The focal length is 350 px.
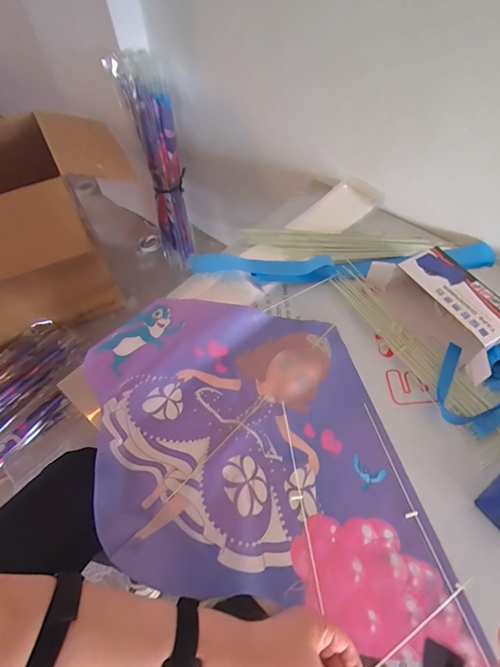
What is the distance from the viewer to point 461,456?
0.549m

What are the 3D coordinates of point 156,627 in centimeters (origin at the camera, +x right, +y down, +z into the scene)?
(-8.4, 26.3, 31.5)

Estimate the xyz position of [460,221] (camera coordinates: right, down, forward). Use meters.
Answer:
(0.453, -0.241, 0.758)

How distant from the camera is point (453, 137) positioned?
705 millimetres

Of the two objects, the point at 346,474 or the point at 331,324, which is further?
the point at 331,324

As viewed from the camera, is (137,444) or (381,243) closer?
(137,444)

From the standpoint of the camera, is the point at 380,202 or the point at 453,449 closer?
the point at 453,449

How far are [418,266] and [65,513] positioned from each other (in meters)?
0.721

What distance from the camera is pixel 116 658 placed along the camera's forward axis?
0.299 meters

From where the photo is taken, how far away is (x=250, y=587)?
0.464 metres

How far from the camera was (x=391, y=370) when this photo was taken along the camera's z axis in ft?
2.080

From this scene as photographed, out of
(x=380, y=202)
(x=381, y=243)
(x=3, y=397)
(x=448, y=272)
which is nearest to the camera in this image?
(x=448, y=272)

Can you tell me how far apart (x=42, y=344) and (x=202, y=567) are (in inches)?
36.75

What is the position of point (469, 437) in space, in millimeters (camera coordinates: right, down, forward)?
(353, 167, 565)

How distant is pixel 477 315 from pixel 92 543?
28.35 inches

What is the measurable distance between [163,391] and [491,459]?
53.8 centimetres

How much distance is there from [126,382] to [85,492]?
0.177 meters

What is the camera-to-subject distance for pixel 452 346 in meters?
0.625

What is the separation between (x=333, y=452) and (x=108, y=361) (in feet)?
1.389

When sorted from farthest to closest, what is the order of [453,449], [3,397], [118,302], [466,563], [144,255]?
[144,255] > [118,302] > [3,397] > [453,449] > [466,563]

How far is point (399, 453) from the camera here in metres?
0.563

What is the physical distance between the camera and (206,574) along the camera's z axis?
0.474 meters

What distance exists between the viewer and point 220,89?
3.427ft
